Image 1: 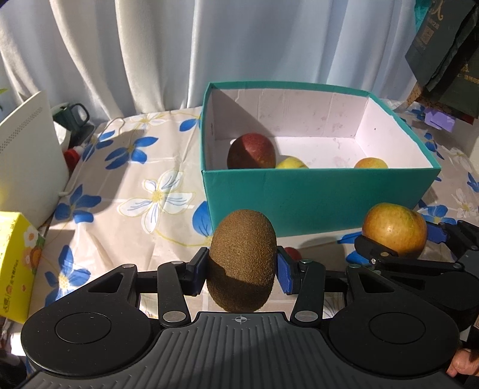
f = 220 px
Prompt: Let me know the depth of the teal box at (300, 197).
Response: about 202 mm

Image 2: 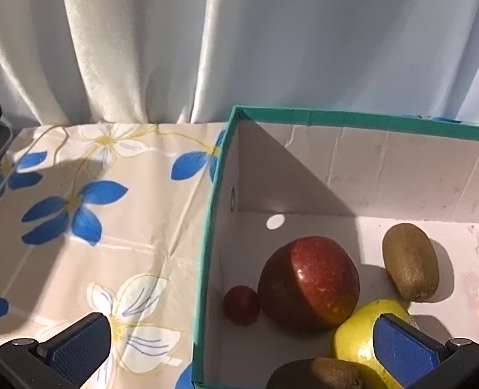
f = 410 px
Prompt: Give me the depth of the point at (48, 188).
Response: about 391 mm

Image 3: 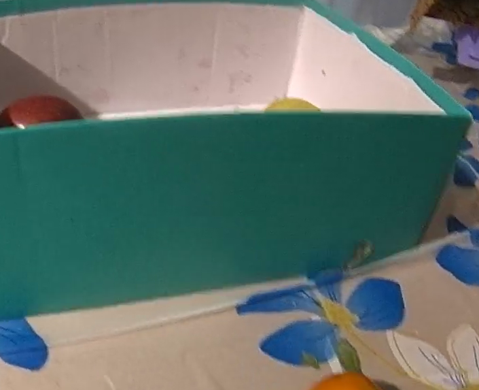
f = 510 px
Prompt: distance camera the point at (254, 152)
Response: about 219 mm

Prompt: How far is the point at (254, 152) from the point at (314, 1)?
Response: about 232 mm

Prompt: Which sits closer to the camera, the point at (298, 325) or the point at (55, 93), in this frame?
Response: the point at (298, 325)

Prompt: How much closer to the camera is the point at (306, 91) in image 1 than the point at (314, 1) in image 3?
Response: 70 mm

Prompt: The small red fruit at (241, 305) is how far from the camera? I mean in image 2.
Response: about 272 mm

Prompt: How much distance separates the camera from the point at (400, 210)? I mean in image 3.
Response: about 285 mm

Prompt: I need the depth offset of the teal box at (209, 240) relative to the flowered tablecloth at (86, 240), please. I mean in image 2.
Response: about -131 mm

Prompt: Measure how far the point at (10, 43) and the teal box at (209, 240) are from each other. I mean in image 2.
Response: about 342 mm

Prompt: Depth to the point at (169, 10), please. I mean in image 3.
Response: about 376 mm

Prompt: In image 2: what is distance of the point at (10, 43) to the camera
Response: about 375 mm

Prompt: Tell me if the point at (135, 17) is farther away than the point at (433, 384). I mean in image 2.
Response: yes

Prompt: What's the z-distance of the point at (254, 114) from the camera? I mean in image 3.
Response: about 208 mm

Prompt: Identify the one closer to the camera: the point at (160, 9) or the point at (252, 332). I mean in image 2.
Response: the point at (252, 332)

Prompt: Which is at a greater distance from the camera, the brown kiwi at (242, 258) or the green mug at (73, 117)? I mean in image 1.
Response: the green mug

